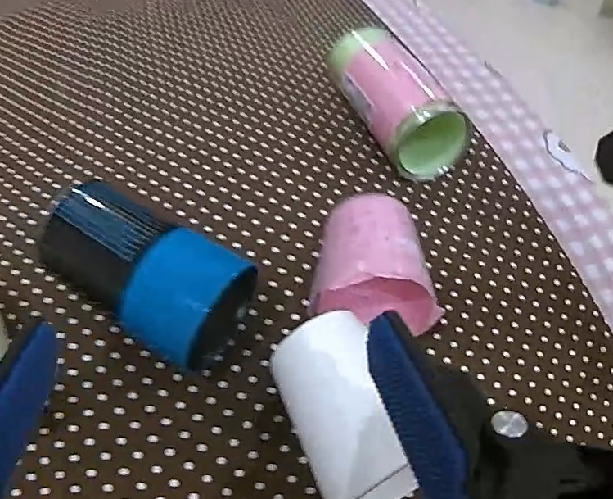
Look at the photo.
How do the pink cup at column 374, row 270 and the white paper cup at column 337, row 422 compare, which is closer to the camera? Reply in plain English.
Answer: Of the pink cup at column 374, row 270 and the white paper cup at column 337, row 422, the one in front from the camera's view is the white paper cup.
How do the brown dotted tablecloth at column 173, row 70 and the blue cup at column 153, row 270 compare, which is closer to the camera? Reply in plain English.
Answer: Of the brown dotted tablecloth at column 173, row 70 and the blue cup at column 153, row 270, the one in front from the camera's view is the blue cup.
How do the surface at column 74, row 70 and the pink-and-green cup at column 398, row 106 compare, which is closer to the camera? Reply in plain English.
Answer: Of the surface at column 74, row 70 and the pink-and-green cup at column 398, row 106, the one in front from the camera's view is the pink-and-green cup at column 398, row 106.
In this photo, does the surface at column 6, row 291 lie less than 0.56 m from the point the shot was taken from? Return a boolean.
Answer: True
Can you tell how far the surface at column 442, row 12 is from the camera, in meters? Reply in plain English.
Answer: From the lens, the surface at column 442, row 12 is about 2.302 m away.
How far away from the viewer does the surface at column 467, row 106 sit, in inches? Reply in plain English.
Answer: The estimated depth of the surface at column 467, row 106 from the camera is 18.2 in.
